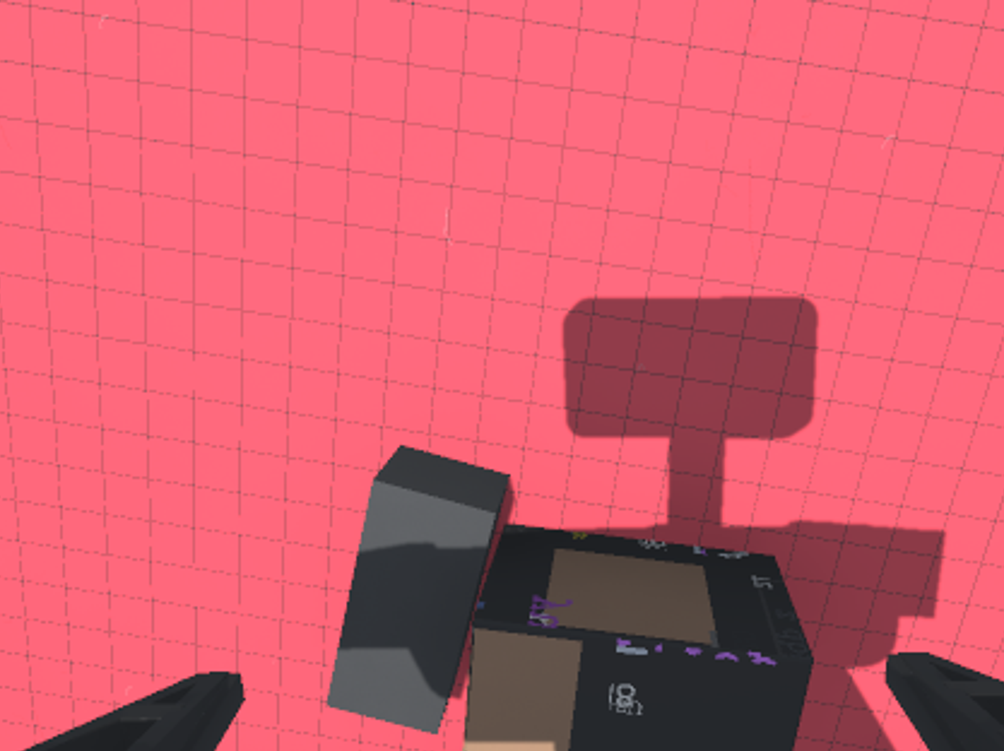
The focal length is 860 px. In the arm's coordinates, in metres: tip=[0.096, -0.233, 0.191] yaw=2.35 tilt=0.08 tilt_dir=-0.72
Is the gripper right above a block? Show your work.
Block: pixel (415, 588)
Where the gripper would land: (595, 420)
Error right in the image ≈ -0.047 m
Error up in the image ≈ -0.038 m
Image right, in the arm's axes = (cos(yaw), sin(yaw)) = (cos(2.35), sin(2.35)) = (-0.703, 0.711)
Image up, in the arm's axes = (-sin(yaw), cos(yaw)) = (-0.711, -0.703)
Move = error right × image right + error up × image up = -0.047 × (-0.703, 0.711) + (-0.038) × (-0.711, -0.703) = (0.060, -0.007) m
Goal = tip + move = (0.096, -0.233) + (0.060, -0.007) = (0.156, -0.240) m
Distance to move = √(0.060² + (-0.007)²) = 0.060 m
Lined up (within 0.02 m)? 0.060 ≥ 0.02, so no
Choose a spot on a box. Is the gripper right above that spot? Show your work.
Box: pixel (636, 663)
Where the gripper would land: (595, 420)
Error right in the image ≈ 0.011 m
Error up in the image ≈ -0.042 m
Image right, in the arm's axes = (cos(yaw), sin(yaw)) = (cos(2.35), sin(2.35)) = (-0.703, 0.711)
Image up, in the arm's axes = (-sin(yaw), cos(yaw)) = (-0.711, -0.703)
Move = error right × image right + error up × image up = 0.011 × (-0.703, 0.711) + (-0.042) × (-0.711, -0.703) = (0.022, 0.037) m
Goal = tip + move = (0.096, -0.233) + (0.022, 0.037) = (0.118, -0.196) m
Distance to move = √(0.022² + 0.037²) = 0.043 m
Lined up (within 0.02 m)? 0.043 ≥ 0.02, so no
